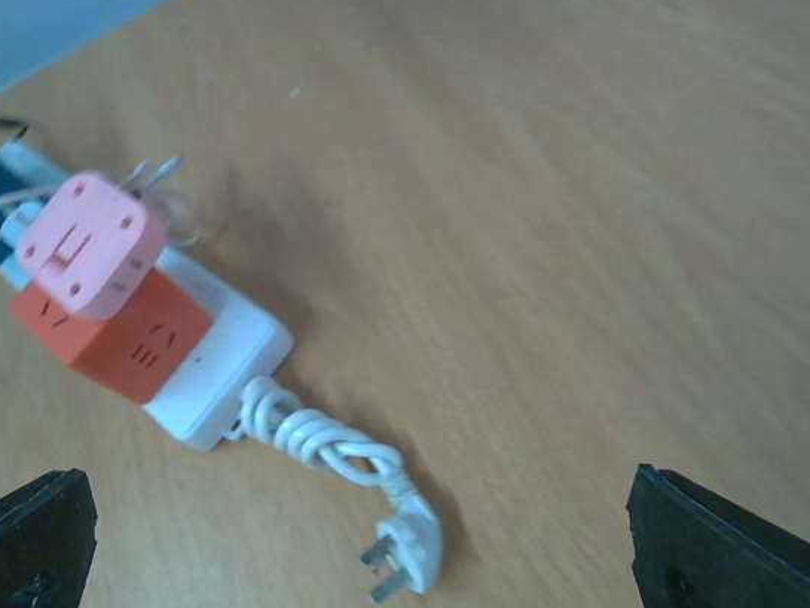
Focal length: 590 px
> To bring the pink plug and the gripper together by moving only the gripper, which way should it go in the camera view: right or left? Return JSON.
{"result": "left"}
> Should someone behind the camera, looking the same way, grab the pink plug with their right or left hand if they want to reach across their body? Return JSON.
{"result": "right"}
